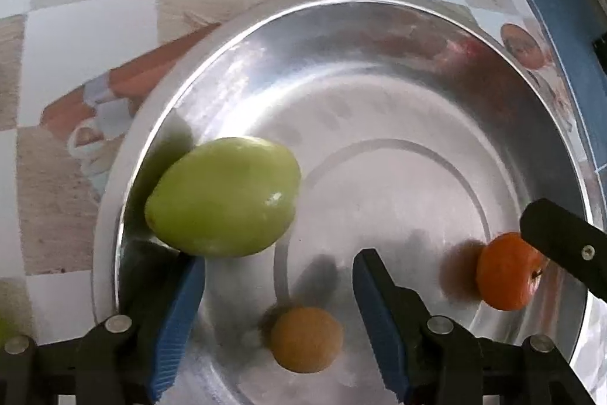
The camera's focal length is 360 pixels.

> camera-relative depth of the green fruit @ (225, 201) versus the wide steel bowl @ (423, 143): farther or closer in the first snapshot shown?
Closer.
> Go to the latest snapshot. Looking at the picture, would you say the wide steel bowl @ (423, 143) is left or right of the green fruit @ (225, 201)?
Right.
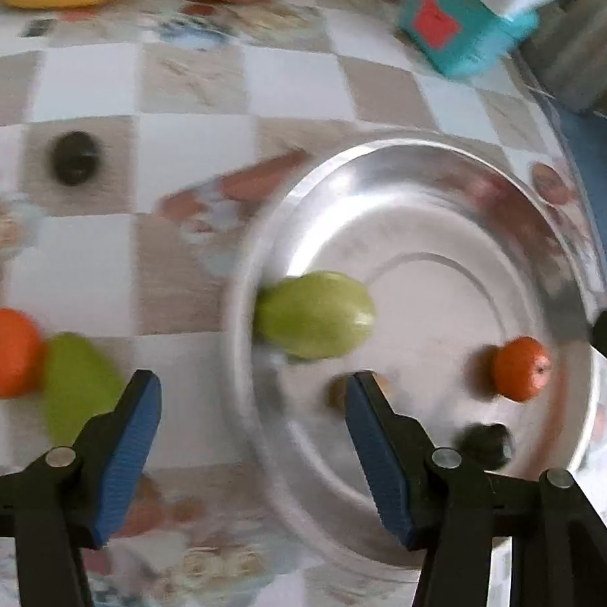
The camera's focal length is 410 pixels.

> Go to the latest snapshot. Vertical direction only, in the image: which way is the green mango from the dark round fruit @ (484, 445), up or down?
Up.
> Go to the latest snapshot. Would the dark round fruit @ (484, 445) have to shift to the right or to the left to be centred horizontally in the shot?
Left.
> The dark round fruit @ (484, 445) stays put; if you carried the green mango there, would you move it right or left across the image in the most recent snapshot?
Right.
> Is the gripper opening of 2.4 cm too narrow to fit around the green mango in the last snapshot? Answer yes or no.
Yes.
